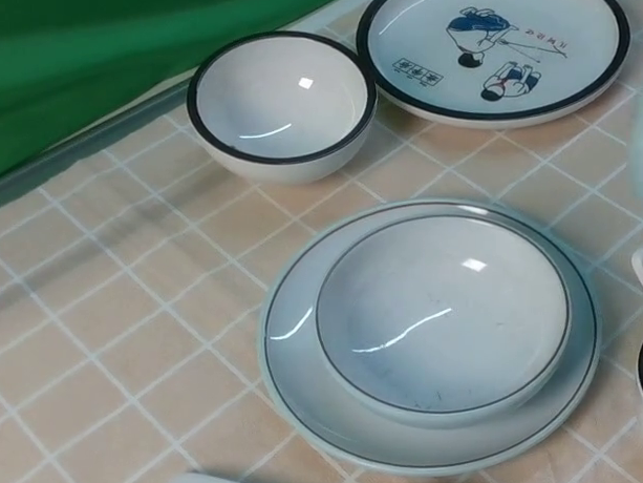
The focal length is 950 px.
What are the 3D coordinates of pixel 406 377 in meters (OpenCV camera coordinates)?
(0.044, 0.071, 0.488)

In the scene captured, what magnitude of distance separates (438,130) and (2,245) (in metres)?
0.278

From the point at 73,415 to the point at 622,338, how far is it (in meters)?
0.290

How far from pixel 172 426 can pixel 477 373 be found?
15.8cm

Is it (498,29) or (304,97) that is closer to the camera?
(304,97)

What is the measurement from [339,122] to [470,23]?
162mm

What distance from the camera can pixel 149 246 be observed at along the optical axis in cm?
58.5

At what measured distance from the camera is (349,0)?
73.9cm

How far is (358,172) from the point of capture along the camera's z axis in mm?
608

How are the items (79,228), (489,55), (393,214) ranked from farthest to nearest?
(489,55) → (79,228) → (393,214)

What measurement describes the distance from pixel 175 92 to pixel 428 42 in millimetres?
181

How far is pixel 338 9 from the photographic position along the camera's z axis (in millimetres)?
731

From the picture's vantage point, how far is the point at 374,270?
20.55 inches

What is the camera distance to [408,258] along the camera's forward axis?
524 millimetres

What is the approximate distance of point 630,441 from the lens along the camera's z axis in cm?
45.0

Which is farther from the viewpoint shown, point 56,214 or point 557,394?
point 56,214

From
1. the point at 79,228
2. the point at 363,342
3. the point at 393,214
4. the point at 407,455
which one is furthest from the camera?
the point at 79,228

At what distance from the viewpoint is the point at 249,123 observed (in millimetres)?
608

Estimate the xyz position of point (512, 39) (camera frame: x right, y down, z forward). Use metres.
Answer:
(0.137, -0.146, 0.675)

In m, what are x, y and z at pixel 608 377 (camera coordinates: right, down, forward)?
(0.149, 0.071, 0.477)

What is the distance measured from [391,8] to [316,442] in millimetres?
364

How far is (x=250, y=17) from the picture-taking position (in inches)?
27.94
